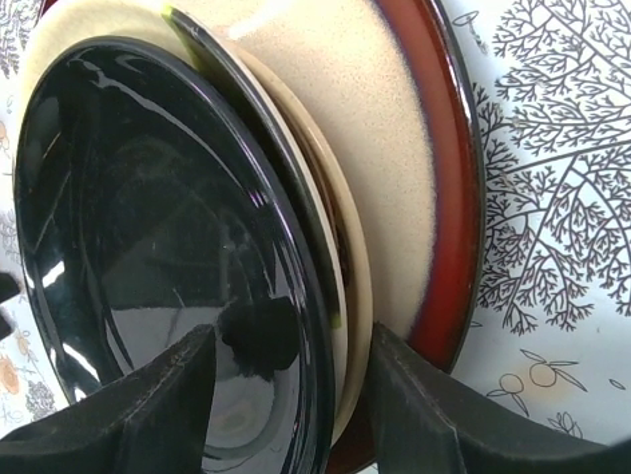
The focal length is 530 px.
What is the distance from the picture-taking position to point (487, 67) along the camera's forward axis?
134 mm

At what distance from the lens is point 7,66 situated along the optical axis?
0.272m

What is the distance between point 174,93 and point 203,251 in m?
0.045

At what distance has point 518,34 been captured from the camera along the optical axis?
0.422 ft

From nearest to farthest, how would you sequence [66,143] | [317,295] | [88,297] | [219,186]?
[317,295] → [219,186] → [66,143] → [88,297]

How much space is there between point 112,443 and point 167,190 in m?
0.100

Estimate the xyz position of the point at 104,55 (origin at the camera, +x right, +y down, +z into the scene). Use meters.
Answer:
(-0.055, -0.047, 0.138)

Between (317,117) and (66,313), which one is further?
(66,313)

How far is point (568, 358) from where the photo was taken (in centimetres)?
13.3

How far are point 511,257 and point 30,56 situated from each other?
0.152m

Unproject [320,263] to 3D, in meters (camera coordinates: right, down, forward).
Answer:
(0.001, 0.006, 0.117)

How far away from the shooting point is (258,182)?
11.7cm

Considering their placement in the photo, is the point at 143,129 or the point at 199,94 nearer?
the point at 199,94

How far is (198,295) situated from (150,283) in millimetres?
25

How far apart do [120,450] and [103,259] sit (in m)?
0.131

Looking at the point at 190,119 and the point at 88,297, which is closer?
the point at 190,119

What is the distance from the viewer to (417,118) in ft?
0.442

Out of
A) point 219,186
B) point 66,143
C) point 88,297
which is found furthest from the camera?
point 88,297

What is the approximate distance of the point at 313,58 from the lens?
15.3 centimetres

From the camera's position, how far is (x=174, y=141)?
145 millimetres

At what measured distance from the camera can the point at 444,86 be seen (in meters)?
0.122

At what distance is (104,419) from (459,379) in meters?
0.106

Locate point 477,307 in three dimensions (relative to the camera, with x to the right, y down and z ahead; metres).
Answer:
(0.045, 0.019, 0.145)
